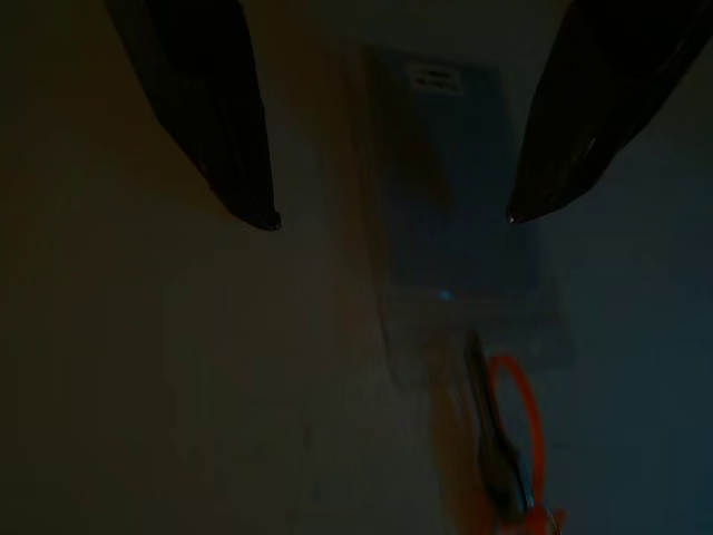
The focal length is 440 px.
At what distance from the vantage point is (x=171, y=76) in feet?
0.211

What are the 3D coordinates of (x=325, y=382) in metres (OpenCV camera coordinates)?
(-0.007, 0.025, 0.102)

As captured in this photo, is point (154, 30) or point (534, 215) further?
point (534, 215)

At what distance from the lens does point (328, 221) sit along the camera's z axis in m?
0.108

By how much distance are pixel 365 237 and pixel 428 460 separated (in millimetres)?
55

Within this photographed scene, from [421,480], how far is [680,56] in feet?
0.306

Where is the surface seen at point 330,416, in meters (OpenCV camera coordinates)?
(-0.006, 0.032, 0.101)

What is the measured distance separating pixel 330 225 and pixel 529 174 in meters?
0.047

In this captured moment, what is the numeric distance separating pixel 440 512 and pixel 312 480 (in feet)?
0.100

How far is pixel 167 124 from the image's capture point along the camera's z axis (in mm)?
73

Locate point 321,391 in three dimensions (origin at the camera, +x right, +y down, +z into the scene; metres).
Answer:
(-0.008, 0.027, 0.101)

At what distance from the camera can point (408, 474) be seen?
0.333 ft

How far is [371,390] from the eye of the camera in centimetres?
10.4

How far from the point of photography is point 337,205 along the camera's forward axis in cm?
10.9

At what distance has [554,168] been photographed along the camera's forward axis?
8.9cm

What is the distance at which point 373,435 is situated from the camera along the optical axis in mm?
102

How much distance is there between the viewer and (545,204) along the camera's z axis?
0.319ft
